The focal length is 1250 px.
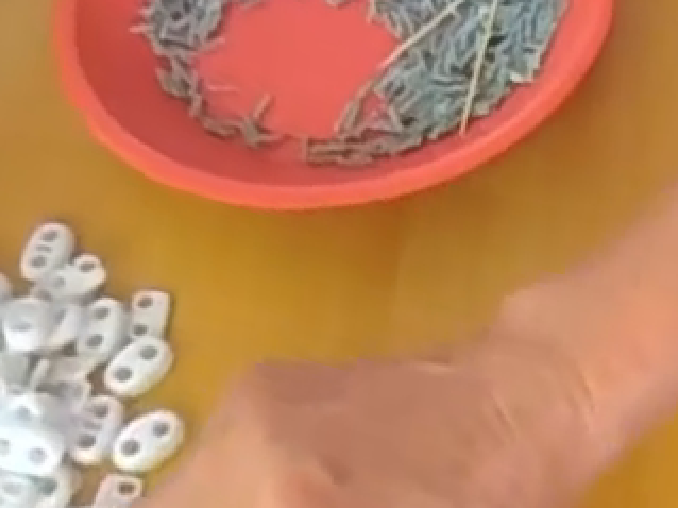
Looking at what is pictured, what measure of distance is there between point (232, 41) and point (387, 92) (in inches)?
2.64

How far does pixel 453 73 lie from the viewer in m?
0.443

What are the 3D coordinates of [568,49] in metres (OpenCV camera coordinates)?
(0.078, -0.069, 0.421)

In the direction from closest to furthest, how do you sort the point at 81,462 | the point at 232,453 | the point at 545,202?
the point at 232,453, the point at 81,462, the point at 545,202

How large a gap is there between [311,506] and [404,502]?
0.022 m

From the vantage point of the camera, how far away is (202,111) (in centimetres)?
46.0

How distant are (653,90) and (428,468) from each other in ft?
0.798

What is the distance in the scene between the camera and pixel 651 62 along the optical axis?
1.585 ft

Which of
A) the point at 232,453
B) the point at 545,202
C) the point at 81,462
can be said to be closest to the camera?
the point at 232,453

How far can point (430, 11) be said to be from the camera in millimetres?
462

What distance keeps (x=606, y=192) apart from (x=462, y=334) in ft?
0.259

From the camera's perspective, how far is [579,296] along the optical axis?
0.323m

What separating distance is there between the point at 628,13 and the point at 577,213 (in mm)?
82

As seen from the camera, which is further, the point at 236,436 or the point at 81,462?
the point at 81,462

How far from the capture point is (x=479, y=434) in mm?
303

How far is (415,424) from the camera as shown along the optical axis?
0.302 metres

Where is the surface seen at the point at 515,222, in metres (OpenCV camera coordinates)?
(0.069, -0.012, 0.482)

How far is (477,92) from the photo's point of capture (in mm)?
435

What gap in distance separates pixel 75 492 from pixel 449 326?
15.6 cm

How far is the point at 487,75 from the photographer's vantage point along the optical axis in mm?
437

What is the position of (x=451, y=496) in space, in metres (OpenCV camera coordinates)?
(0.027, 0.057, 0.294)
